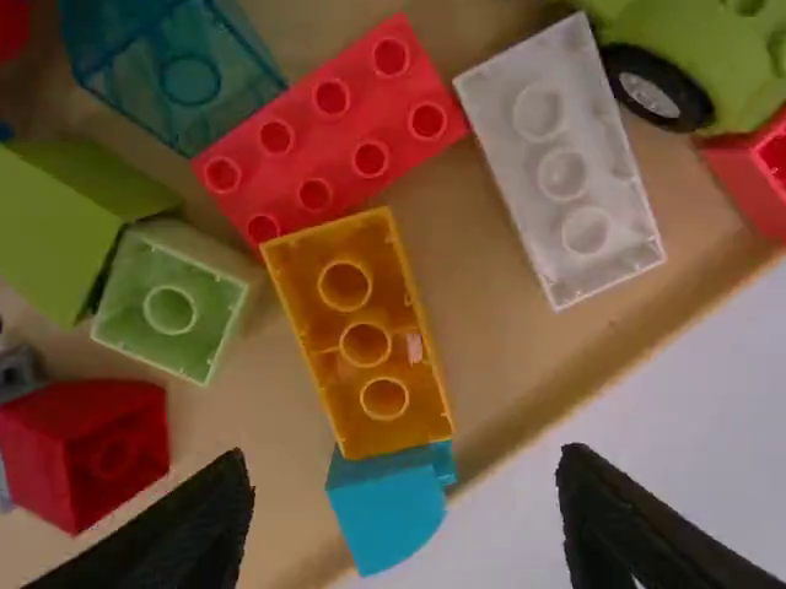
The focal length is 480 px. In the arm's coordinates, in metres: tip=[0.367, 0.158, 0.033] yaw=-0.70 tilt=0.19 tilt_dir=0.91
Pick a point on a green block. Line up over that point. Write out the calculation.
Green block: at (178, 293)
Going straight down, the gripper lands at: (406, 391)
Offset right in the picture ≈ -0.059 m
Offset up in the picture ≈ 0.027 m
Picture right, in the arm's axes = (cos(yaw), sin(yaw)) = (cos(-0.70), sin(-0.70)) = (0.765, -0.644)
Picture up, in the arm's axes = (-sin(yaw), cos(yaw)) = (0.644, 0.765)
Move = offset right * picture right + offset up * picture up = -0.059 * (0.765, -0.644) + 0.027 * (0.644, 0.765) = (-0.028, 0.059) m
Target = tip + move = (0.367, 0.158) + (-0.028, 0.059) = (0.339, 0.217) m
Length of the move = sqrt((-0.028)^2 + 0.059^2) = 0.065 m
Already lined up (within 0.02 m)? 0.065 >= 0.02, so no
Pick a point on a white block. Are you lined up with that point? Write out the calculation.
White block: at (538, 103)
Going straight down, the gripper lands at: (406, 391)
Offset right in the picture ≈ 0.032 m
Offset up in the picture ≈ 0.073 m
Picture right, in the arm's axes = (cos(yaw), sin(yaw)) = (cos(-0.70), sin(-0.70)) = (0.765, -0.644)
Picture up, in the arm's axes = (-sin(yaw), cos(yaw)) = (0.644, 0.765)
Move = offset right * picture right + offset up * picture up = 0.032 * (0.765, -0.644) + 0.073 * (0.644, 0.765) = (0.071, 0.035) m
Target = tip + move = (0.367, 0.158) + (0.071, 0.035) = (0.438, 0.193) m
Length of the move = sqrt(0.071^2 + 0.035^2) = 0.079 m
Lined up (within 0.02 m)? 0.079 >= 0.02, so no
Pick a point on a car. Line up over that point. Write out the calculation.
Car: at (696, 66)
Going straight down, the gripper lands at: (406, 391)
Offset right in the picture ≈ 0.060 m
Offset up in the picture ≈ 0.078 m
Picture right, in the arm's axes = (cos(yaw), sin(yaw)) = (cos(-0.70), sin(-0.70)) = (0.765, -0.644)
Picture up, in the arm's axes = (-sin(yaw), cos(yaw)) = (0.644, 0.765)
Move = offset right * picture right + offset up * picture up = 0.060 * (0.765, -0.644) + 0.078 * (0.644, 0.765) = (0.096, 0.021) m
Target = tip + move = (0.367, 0.158) + (0.096, 0.021) = (0.463, 0.179) m
Length of the move = sqrt(0.096^2 + 0.021^2) = 0.098 m
Already lined up (within 0.02 m)? 0.098 >= 0.02, so no
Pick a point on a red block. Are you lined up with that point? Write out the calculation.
Red block: at (82, 442)
Going straight down, the gripper lands at: (406, 391)
Offset right in the picture ≈ -0.088 m
Offset up in the picture ≈ -0.013 m
Picture right, in the arm's axes = (cos(yaw), sin(yaw)) = (cos(-0.70), sin(-0.70)) = (0.765, -0.644)
Picture up, in the arm's axes = (-sin(yaw), cos(yaw)) = (0.644, 0.765)
Move = offset right * picture right + offset up * picture up = -0.088 * (0.765, -0.644) + (-0.013) * (0.644, 0.765) = (-0.076, 0.047) m
Target = tip + move = (0.367, 0.158) + (-0.076, 0.047) = (0.291, 0.205) m
Length of the move = sqrt((-0.076)^2 + 0.047^2) = 0.089 m
Lined up (within 0.02 m)? 0.089 >= 0.02, so no
